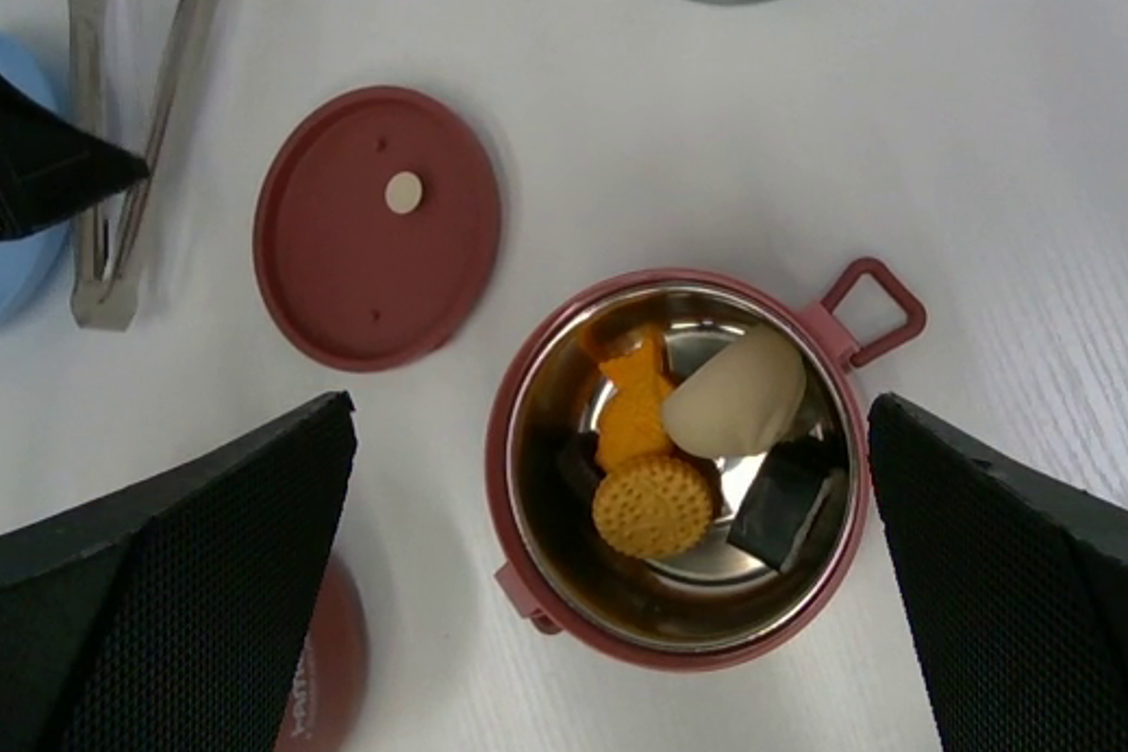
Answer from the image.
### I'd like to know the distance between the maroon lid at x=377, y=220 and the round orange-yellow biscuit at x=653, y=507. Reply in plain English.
The distance is about 20.7 cm.

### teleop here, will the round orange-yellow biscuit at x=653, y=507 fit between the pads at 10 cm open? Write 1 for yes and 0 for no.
1

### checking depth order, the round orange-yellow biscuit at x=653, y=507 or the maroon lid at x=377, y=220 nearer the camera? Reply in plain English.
The round orange-yellow biscuit is closer.

